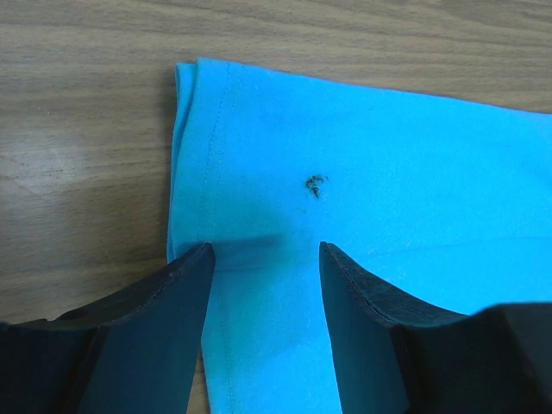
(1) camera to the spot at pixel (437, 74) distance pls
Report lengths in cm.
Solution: Roughly 19.5 centimeters.
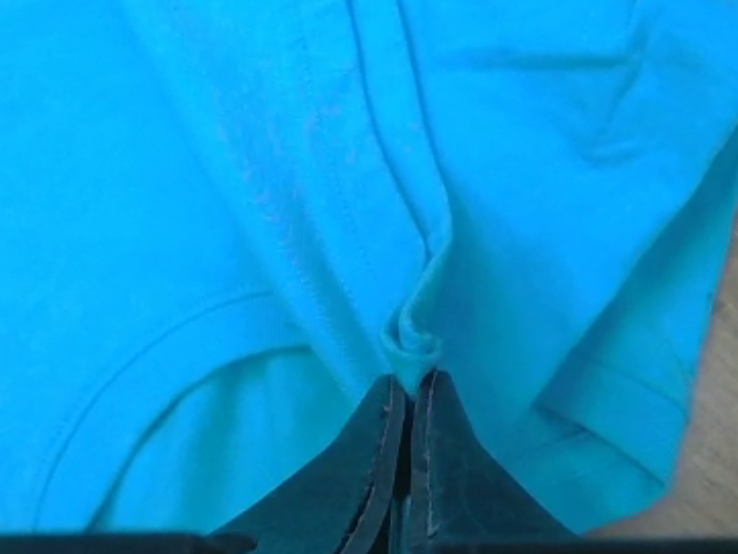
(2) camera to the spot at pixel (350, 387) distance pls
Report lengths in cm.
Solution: Roughly 18.3 centimeters.
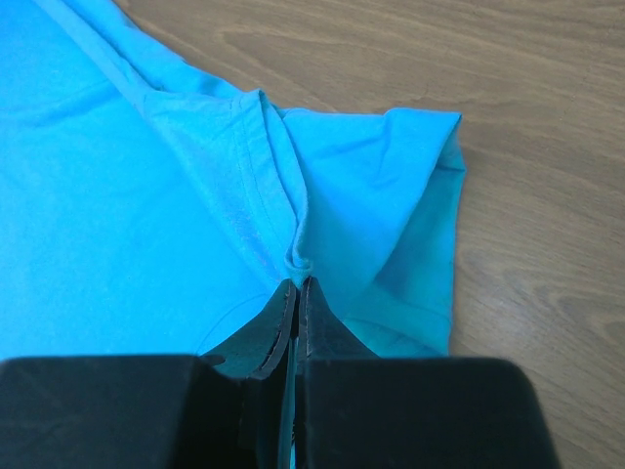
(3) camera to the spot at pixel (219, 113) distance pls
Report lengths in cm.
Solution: Roughly 22.4 centimeters.
